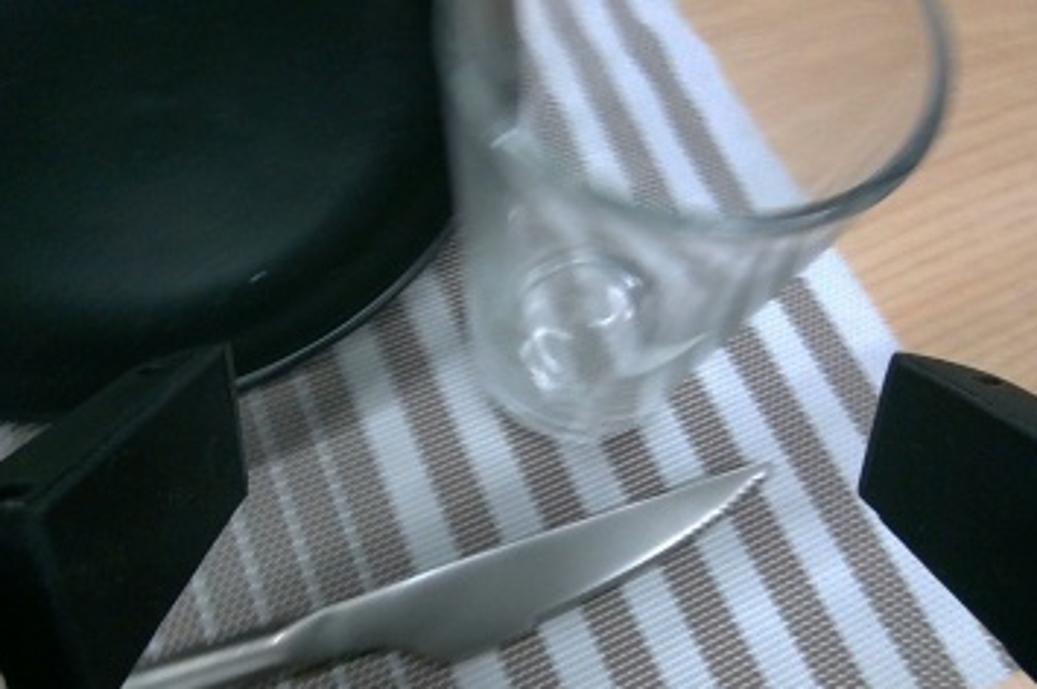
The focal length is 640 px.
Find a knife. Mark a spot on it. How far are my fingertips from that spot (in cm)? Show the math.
Where the fingertips would meet: at (547, 392), depth ≈ 11.4 cm
Knife: at (489, 594), depth ≈ 15.2 cm
Ahead = object depth - fingertip depth = 15.2 - 11.4 = 3.8 cm
Right of the fingertips ≈ -1.1 cm
Down from the fingertips ≈ 5.1 cm
Total distance = sqrt(ahead^2 + right^2 + down^2) = sqrt(3.8^2 + (-1.1)^2 + 5.1^2) = 6.5 cm
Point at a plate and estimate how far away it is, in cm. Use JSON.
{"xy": [124, 176], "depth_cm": 18.8}
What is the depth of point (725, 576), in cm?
16.0
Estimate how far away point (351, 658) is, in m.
0.150
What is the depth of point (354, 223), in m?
0.176
